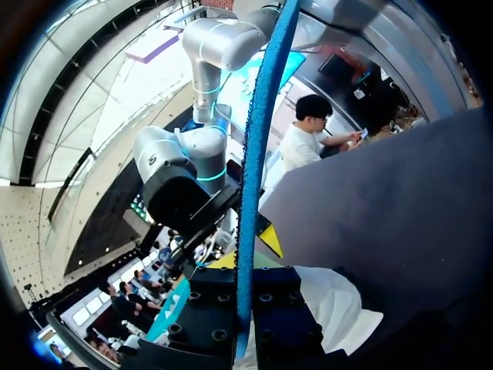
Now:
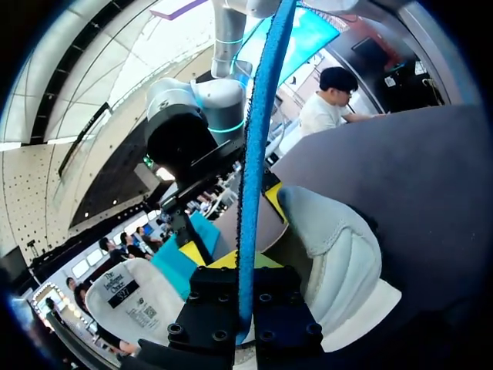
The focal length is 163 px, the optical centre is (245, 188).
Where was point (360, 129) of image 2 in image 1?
[340, 162]
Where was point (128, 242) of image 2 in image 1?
[127, 290]
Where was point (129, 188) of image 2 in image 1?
[120, 235]
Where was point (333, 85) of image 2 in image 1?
[309, 113]
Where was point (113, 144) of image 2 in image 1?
[100, 191]
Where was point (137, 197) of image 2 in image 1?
[129, 244]
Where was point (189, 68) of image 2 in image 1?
[166, 110]
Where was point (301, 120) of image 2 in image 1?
[282, 154]
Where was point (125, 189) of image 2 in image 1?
[116, 236]
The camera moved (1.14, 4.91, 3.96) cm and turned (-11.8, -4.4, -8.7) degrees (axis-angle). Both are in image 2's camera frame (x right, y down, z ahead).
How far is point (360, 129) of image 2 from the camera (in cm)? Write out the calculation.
Match in image 1: (340, 162)
Lens distortion: too large to triangulate
Depth by eye: about 33.6 cm
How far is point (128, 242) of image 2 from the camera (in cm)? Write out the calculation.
Match in image 1: (127, 290)
Lens distortion: too large to triangulate
Depth by eye: about 209.2 cm
